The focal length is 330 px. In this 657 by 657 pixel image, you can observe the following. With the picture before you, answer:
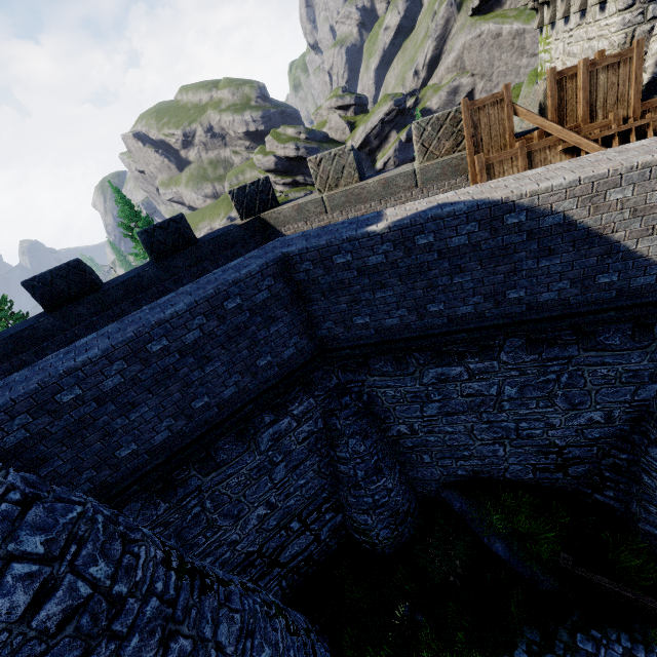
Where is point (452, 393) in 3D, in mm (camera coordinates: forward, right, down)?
(8805, 3316, 1747)

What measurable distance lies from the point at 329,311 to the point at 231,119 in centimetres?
8323

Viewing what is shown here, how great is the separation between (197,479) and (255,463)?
1.42 m

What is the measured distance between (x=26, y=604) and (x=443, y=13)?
300ft

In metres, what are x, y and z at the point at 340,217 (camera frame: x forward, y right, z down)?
(10.04, 0.36, -3.40)

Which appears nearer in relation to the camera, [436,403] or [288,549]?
[436,403]

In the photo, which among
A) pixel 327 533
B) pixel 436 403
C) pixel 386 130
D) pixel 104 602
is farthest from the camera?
pixel 386 130

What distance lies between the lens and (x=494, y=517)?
9.62 m

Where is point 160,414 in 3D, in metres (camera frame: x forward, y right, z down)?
(6.29, -3.22, 1.64)

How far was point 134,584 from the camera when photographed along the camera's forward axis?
4797mm

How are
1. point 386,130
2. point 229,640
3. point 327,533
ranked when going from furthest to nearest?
point 386,130 → point 327,533 → point 229,640

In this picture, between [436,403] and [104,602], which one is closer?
[104,602]

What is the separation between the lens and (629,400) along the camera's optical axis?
8000mm

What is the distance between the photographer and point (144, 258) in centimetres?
3653

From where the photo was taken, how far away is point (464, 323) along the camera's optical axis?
6.93 meters

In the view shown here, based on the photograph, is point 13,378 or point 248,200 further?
point 248,200

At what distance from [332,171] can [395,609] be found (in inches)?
516

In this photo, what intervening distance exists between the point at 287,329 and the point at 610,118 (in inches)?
339

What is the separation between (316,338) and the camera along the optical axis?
25.5ft

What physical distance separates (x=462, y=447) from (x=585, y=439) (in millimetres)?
3183

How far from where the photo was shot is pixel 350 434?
946 cm

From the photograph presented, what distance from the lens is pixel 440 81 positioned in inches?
2475

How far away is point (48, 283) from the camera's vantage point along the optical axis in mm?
8180
